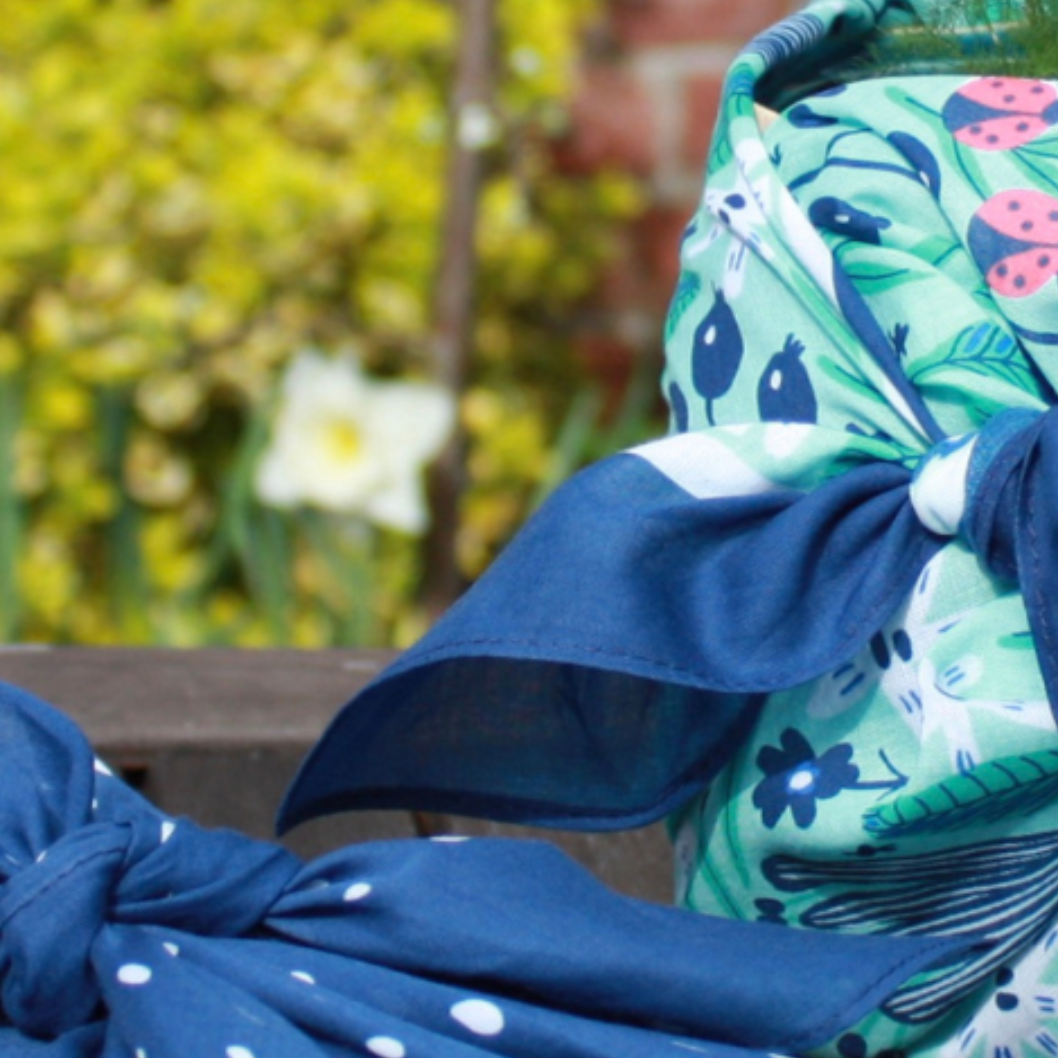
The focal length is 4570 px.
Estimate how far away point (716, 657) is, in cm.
78.5
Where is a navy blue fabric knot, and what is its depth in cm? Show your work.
Pixel: (120, 894)
Edges: (3, 962), (280, 849)
Size in pixels = sqrt((280 - 3)^2 + (962 - 849)^2) = 299 px
Real size ≈ 4.8 cm
Depth = focal length * real size / size in pixels = 4570 * 4.8 / 299 = 73.4 cm
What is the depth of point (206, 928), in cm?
75.1
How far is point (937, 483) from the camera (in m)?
0.786
